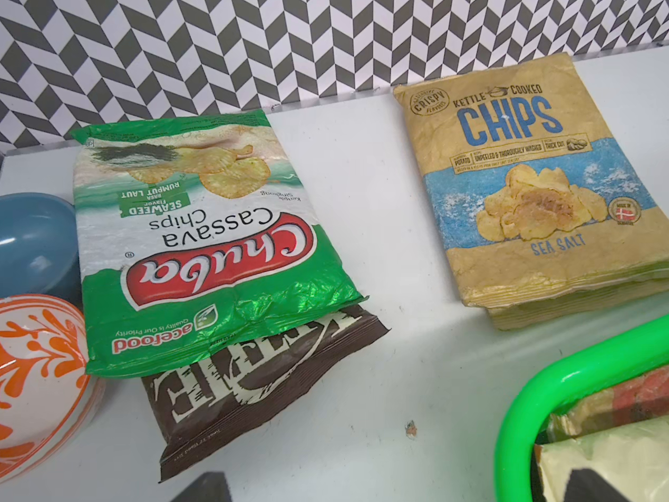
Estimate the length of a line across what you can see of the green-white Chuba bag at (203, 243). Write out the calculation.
True span ~ 19.7 cm
Edge pixels: (79, 254), (324, 233)
Span in the image = sqrt((324 - 79)**2 + (254 - 233)**2) = 246 px
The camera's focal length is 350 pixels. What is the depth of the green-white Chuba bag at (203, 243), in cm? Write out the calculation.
Depth = focal length * true span / span in the image = 350 * 19.7 / 246 = 28.0 cm
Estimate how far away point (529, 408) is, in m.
0.19
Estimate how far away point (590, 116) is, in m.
0.41
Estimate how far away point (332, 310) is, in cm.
28.0
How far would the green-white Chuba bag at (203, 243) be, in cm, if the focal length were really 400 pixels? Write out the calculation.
Depth = focal length * true span / span in the image = 400 * 19.7 / 246 = 32.0 cm
